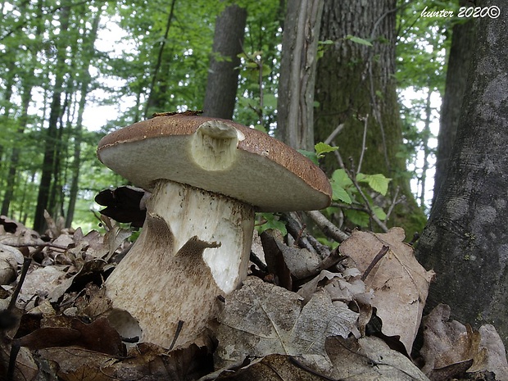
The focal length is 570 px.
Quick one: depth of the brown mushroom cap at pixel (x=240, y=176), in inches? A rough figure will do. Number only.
12
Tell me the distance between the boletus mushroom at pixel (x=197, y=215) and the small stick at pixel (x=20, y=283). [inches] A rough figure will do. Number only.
4
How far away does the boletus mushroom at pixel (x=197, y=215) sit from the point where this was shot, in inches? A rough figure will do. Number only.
13
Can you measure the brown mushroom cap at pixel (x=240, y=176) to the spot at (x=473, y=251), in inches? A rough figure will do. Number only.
6
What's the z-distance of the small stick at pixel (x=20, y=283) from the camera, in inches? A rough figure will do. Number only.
11
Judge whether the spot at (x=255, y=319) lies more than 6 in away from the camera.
Yes
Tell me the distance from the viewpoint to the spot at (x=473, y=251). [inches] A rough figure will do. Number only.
13
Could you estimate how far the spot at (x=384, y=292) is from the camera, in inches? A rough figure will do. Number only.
13
